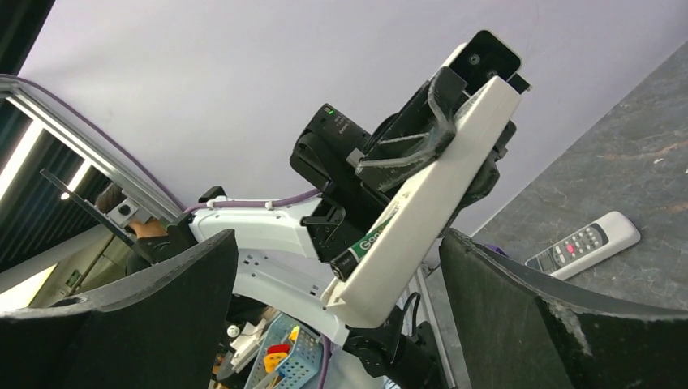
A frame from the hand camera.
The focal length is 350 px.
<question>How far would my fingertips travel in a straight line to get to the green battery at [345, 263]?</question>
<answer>14 mm</answer>
